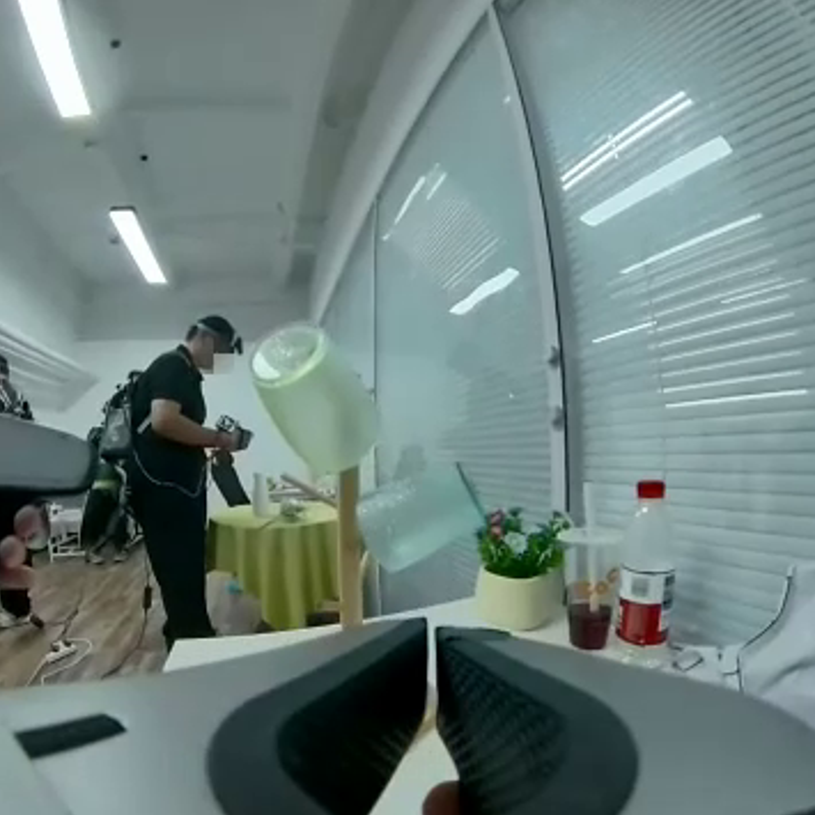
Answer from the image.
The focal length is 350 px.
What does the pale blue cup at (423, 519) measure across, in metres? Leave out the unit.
0.070
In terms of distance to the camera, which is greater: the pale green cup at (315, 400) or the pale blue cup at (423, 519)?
pale blue cup
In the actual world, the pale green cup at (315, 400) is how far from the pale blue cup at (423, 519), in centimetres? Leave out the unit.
13.8
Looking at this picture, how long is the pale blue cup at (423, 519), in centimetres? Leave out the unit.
9.9
